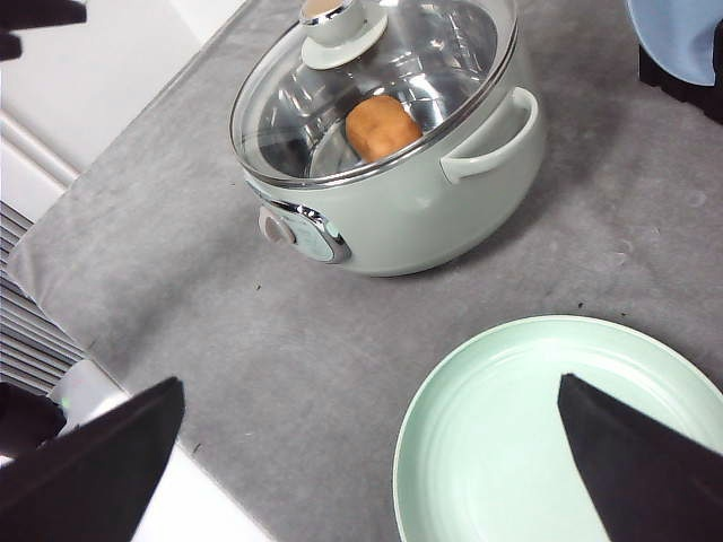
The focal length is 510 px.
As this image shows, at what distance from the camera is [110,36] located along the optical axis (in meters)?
1.340

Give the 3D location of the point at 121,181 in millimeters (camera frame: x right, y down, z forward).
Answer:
(-363, -129, 747)

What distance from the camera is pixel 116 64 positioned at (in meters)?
1.376

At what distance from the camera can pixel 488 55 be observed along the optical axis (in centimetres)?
39.1

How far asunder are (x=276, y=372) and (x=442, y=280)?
16.5cm

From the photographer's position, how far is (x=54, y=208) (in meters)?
0.786

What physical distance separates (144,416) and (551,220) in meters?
0.378

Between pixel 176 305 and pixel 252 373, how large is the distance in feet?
0.483

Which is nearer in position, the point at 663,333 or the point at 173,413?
the point at 173,413

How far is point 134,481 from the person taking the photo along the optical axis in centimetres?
9.0

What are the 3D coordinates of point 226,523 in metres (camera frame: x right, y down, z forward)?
(-0.109, 0.192, 0.388)

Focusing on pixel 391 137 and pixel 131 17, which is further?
pixel 131 17

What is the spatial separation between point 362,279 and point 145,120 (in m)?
0.563

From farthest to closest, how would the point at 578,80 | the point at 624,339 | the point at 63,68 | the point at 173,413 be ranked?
the point at 63,68 > the point at 578,80 > the point at 624,339 > the point at 173,413

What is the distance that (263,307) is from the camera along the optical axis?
1.621 ft

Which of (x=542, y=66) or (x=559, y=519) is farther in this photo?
(x=542, y=66)

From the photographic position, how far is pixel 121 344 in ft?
1.805

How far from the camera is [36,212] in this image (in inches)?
53.69

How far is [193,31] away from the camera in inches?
59.28

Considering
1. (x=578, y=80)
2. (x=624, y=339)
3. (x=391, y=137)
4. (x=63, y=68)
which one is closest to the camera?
(x=624, y=339)

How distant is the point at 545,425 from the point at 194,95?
71.7cm

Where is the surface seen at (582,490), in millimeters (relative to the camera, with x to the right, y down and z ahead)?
(123, 129, 300)

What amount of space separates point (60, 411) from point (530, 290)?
47.8 centimetres
